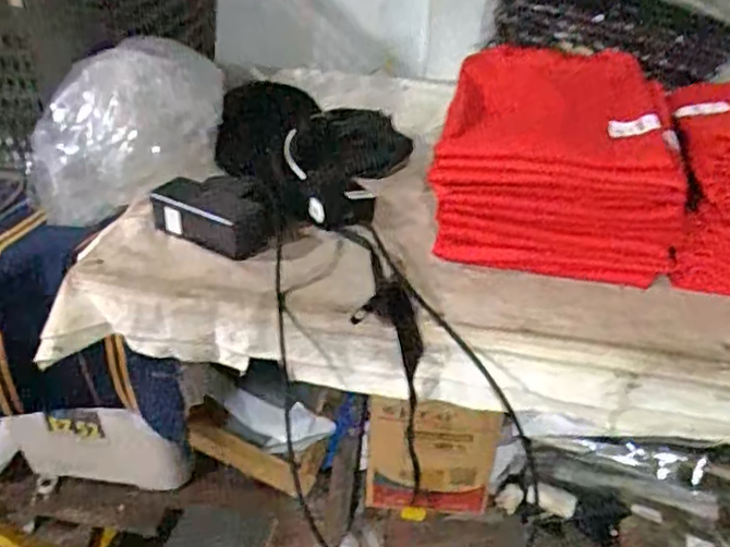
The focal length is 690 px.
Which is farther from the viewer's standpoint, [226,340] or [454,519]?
[454,519]

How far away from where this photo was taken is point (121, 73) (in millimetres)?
758

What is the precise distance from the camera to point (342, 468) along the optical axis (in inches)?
47.51

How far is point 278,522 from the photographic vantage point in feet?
4.062

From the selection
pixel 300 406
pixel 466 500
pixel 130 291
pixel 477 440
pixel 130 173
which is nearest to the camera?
pixel 130 291

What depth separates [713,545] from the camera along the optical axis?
106.9 cm

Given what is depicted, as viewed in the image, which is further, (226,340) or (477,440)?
(477,440)

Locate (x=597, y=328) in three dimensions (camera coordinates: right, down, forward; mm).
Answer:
(226, 53, 673)

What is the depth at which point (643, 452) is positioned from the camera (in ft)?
3.468

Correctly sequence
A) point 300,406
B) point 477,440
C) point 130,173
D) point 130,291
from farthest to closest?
point 300,406 → point 477,440 → point 130,173 → point 130,291

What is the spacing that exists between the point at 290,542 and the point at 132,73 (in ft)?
2.794

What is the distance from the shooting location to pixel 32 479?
1.331m

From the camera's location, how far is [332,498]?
1215 mm

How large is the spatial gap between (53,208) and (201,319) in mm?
266

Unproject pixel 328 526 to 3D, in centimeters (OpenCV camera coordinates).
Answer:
(-6.4, 44.5, 121.7)

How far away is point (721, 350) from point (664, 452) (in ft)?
1.572

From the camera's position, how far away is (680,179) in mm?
660

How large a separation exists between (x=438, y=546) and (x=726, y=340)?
687 mm

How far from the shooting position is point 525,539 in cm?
114.7

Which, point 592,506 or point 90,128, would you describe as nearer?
point 90,128

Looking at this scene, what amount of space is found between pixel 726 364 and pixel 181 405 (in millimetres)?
590

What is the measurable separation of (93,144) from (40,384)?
294 mm

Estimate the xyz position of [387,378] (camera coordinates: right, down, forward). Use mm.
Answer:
(23, 108, 714)
